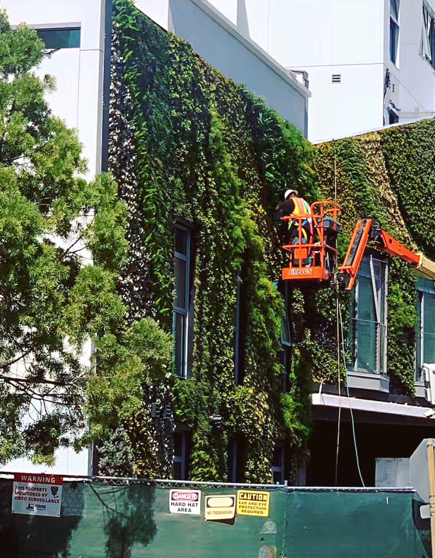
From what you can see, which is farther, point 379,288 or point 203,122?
point 379,288

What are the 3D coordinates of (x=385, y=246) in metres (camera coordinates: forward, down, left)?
(27.62, -0.72, -3.65)

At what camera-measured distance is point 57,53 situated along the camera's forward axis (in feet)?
68.5

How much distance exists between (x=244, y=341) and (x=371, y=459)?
32.0 feet

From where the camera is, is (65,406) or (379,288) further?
(379,288)

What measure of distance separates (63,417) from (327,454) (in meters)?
16.1

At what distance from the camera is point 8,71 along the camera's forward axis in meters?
16.4

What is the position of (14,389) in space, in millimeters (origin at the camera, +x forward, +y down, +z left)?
(16312, 1399, 2577)

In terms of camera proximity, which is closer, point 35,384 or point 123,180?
point 35,384

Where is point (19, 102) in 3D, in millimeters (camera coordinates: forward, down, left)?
(16019, -2221, 2481)

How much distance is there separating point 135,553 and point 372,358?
14.0 meters

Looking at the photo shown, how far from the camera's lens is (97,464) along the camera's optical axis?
19.8 metres

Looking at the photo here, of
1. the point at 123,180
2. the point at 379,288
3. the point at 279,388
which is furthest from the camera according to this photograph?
the point at 379,288

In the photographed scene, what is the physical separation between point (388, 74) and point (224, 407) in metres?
18.1

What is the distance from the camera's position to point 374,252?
30043mm

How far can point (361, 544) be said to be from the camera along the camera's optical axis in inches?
688

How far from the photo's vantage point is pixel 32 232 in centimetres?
1514

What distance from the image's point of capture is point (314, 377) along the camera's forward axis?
27165 millimetres

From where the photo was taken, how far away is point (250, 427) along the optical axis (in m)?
24.0

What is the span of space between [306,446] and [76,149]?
39.8 feet

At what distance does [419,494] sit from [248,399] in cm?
654

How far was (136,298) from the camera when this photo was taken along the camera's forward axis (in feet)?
67.9

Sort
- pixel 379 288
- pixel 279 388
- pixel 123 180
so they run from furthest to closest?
pixel 379 288, pixel 279 388, pixel 123 180
